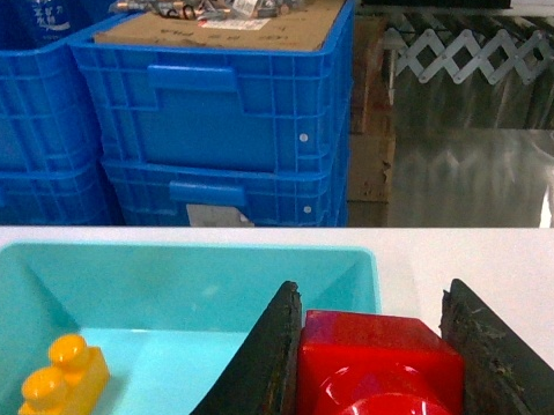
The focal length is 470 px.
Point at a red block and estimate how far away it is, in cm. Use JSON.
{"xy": [381, 379], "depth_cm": 7.8}
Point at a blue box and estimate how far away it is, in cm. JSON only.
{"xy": [227, 109], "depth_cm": 57.0}
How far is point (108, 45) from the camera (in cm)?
54.8
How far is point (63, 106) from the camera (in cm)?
57.2
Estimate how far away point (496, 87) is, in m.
2.096
